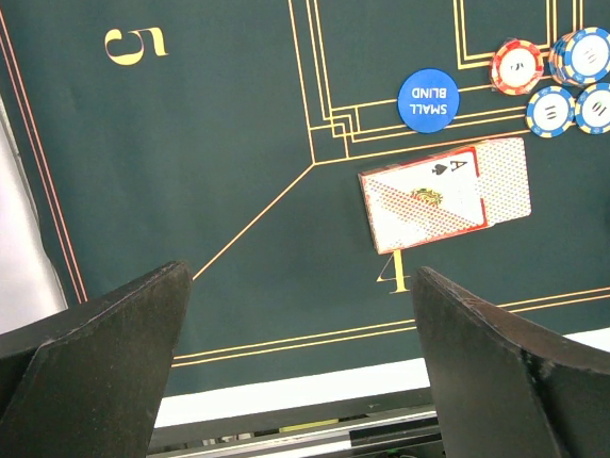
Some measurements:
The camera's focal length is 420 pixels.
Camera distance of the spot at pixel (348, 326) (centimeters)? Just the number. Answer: 37.3
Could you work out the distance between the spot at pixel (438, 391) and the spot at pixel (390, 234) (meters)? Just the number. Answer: 0.218
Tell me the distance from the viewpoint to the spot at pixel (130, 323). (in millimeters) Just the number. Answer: 106
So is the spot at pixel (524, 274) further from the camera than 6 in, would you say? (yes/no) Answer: yes
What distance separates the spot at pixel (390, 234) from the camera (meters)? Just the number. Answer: 0.330
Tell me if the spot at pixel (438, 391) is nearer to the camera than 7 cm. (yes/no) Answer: no
